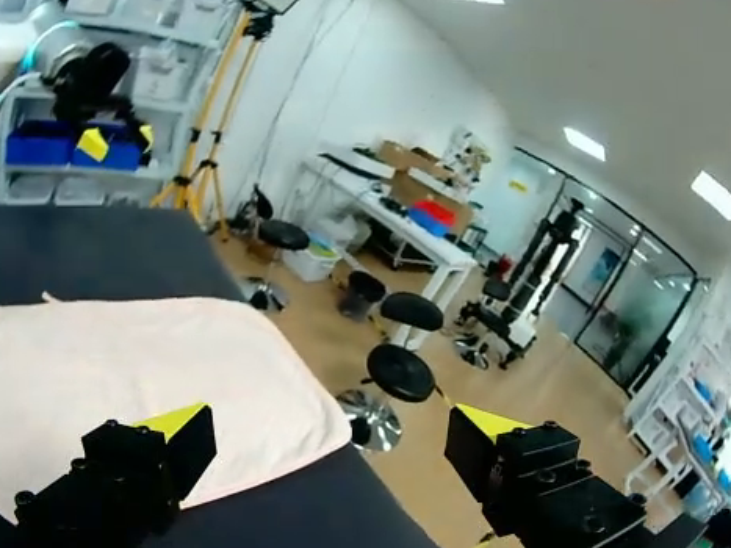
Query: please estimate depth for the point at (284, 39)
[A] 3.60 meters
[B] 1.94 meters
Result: [B]
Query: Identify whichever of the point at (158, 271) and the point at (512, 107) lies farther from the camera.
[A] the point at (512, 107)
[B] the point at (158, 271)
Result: [A]
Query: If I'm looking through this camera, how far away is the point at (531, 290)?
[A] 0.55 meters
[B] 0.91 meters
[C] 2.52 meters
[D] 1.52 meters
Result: [C]
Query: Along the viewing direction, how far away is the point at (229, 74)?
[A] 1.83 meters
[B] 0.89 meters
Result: [A]
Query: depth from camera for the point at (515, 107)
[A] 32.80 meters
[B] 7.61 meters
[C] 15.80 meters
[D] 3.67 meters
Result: [D]
